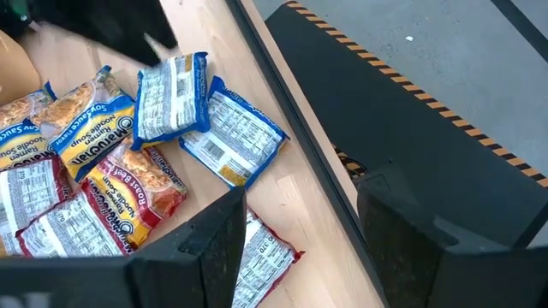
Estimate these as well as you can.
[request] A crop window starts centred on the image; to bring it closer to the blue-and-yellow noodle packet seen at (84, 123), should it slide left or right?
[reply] left
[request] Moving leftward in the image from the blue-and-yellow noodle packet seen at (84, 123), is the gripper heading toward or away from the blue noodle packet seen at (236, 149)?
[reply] away from
